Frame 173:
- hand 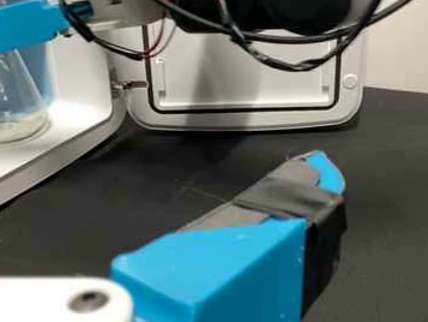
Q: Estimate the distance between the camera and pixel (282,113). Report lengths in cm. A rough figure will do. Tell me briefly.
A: Pixel (282,113) lies at roughly 54 centimetres from the camera.
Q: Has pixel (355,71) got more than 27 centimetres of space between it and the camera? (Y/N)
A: Y
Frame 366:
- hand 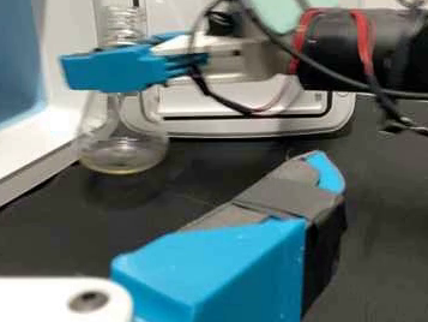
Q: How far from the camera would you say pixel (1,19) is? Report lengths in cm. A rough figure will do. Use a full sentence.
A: In this image, the depth of pixel (1,19) is roughly 54 centimetres.
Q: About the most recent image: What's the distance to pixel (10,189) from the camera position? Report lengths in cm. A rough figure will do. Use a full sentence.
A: Seen from the camera, pixel (10,189) lies at a depth of 41 centimetres.
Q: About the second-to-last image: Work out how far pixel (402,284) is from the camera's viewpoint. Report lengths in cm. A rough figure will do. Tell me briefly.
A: Pixel (402,284) appears at a camera distance of 31 centimetres.
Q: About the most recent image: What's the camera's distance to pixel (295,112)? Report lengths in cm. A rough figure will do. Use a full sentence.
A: From the look of it, pixel (295,112) is 55 centimetres from the camera.
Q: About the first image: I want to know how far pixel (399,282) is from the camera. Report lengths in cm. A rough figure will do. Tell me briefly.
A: The camera sees pixel (399,282) at a depth of 31 centimetres.
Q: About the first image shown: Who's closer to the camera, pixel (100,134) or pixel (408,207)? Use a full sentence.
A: Between pixel (100,134) and pixel (408,207), the one that comes first in depth is pixel (408,207).
